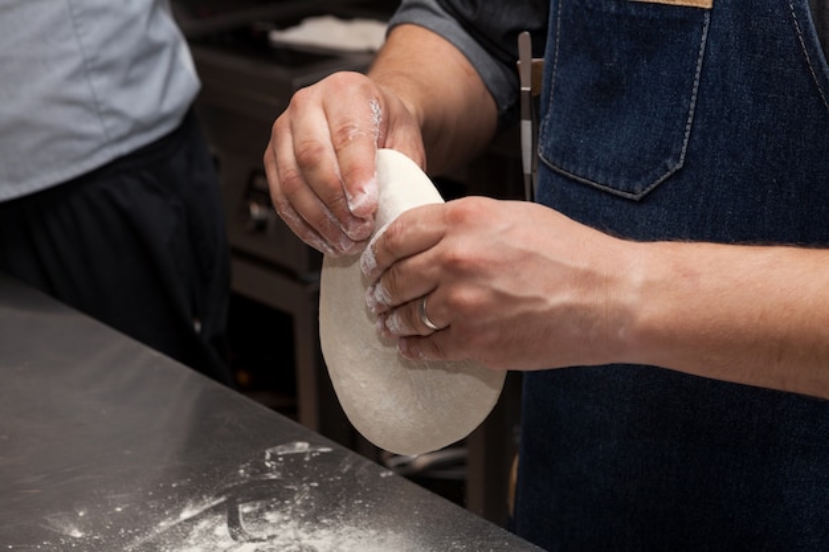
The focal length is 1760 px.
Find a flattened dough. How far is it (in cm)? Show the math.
Pixel: (378, 364)
Opposite edges: (378, 152), (417, 452)
Size in the image = √((417 − 378)² + (452 − 152)²) = 303 px
Physical size ≈ 16.5 cm
Depth = focal length × physical size / size in the image = 1760 × 16.5 / 303 = 95.8 cm
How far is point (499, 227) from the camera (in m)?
0.830
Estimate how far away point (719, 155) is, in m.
0.918
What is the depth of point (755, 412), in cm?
93.1
